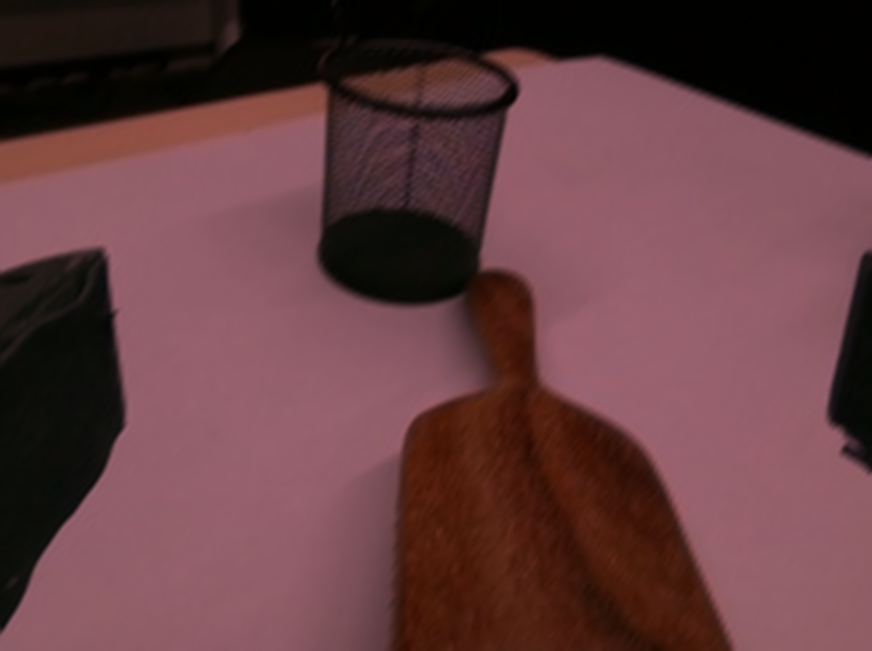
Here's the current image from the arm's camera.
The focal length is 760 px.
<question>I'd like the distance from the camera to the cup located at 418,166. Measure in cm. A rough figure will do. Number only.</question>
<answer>32</answer>
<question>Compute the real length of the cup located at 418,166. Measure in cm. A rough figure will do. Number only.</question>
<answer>13</answer>
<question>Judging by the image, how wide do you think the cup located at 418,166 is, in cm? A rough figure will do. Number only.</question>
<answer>8</answer>
